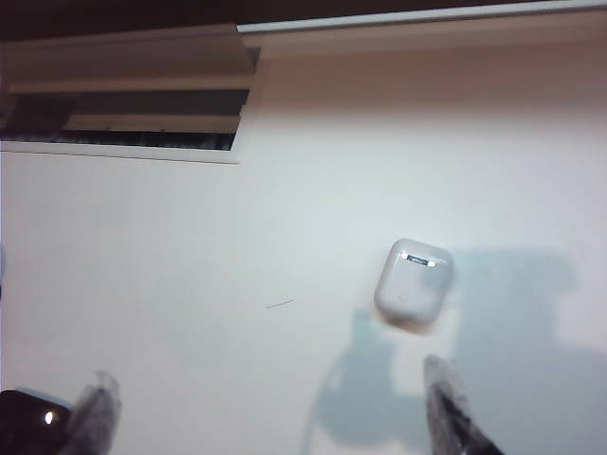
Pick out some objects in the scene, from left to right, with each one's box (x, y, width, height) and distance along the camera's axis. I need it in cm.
black glossy object: [0, 391, 70, 64], 34.1 cm
white earbud case: [375, 239, 77, 86], 29.1 cm

